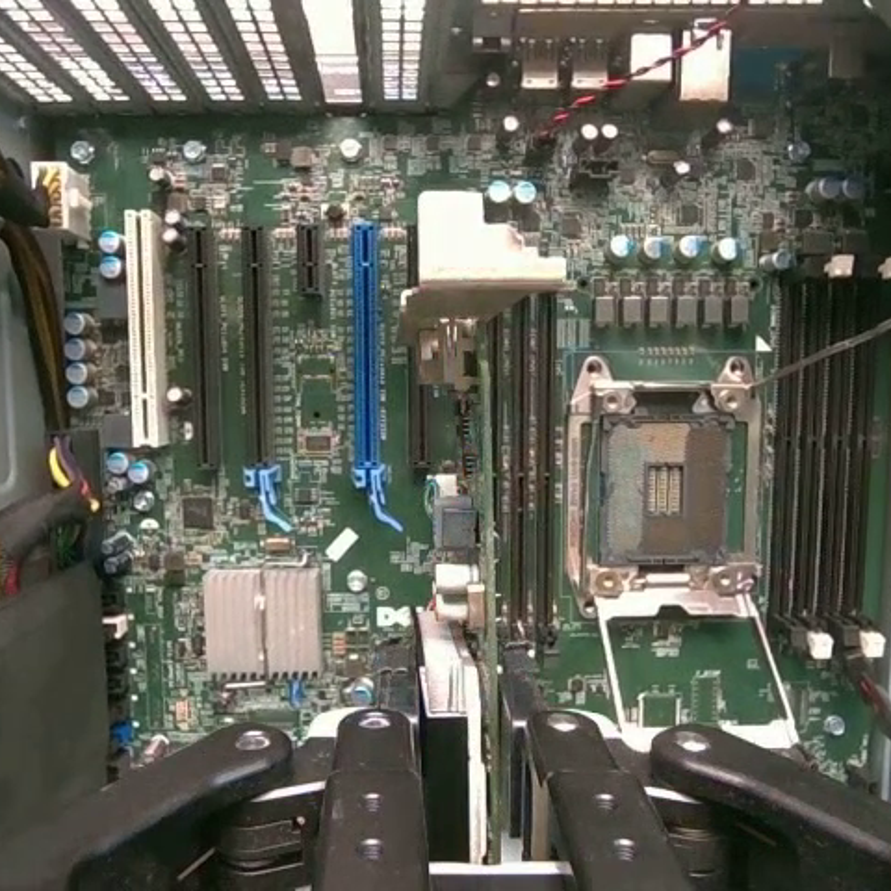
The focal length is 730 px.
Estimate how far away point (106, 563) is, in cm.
27.7
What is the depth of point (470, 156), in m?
0.275
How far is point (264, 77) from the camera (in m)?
0.240
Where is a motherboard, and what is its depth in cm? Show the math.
Pixel: (565, 468)
Edges: (72, 391), (885, 416)
Size in the image = √((885 − 72)² + (416 − 391)²) = 813 px
Real size ≈ 31.6 cm
Depth = focal length × real size ÷ size in the image = 730 × 31.6 ÷ 813 = 28.4 cm
